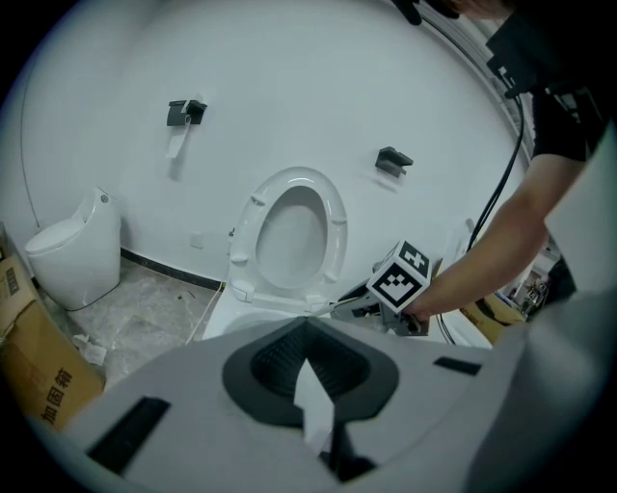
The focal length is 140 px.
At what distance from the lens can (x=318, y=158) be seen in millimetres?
670

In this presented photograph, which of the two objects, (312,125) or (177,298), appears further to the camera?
(177,298)

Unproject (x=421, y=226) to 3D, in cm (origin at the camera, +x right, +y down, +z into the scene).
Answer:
(79.3, -13.6, 85.9)

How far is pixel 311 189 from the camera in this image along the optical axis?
1.387ft

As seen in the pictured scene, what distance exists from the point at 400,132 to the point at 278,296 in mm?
1054

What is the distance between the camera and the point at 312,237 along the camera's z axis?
0.492 metres

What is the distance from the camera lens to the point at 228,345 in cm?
6.3

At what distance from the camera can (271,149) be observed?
633 mm

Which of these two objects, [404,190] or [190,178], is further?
[404,190]

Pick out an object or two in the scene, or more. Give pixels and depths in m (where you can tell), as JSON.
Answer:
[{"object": "thin white scrap", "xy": [312, 405]}, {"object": "toilet", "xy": [241, 307], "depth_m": 0.419}]

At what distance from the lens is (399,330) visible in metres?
0.206

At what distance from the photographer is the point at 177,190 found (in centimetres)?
64.5

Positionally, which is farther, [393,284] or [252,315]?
[252,315]

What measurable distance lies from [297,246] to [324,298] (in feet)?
0.670

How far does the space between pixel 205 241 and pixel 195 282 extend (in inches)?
13.76

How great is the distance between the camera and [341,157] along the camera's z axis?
0.675 m

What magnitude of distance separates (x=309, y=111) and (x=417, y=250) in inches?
31.28

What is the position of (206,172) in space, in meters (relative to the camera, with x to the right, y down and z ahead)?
(-0.538, -0.393, 0.636)
